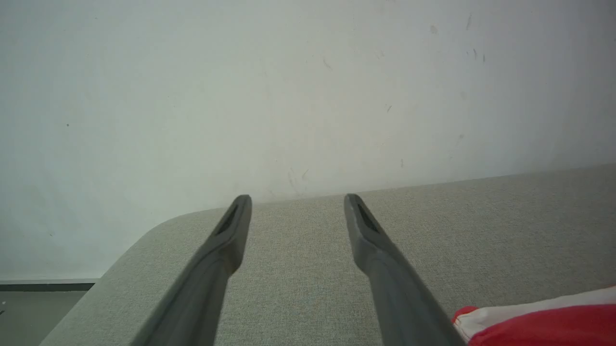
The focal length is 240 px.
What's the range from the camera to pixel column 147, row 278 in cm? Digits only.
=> 33.6
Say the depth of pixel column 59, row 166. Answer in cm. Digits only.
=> 58.1
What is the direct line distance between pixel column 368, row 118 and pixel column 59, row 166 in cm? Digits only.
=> 79.0
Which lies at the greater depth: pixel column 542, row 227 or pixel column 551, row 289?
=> pixel column 542, row 227
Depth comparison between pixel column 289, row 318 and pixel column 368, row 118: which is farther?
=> pixel column 368, row 118
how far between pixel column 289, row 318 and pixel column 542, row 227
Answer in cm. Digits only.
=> 29.9
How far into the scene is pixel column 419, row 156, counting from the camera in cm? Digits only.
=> 55.0
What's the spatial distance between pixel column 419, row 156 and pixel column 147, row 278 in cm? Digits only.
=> 57.6
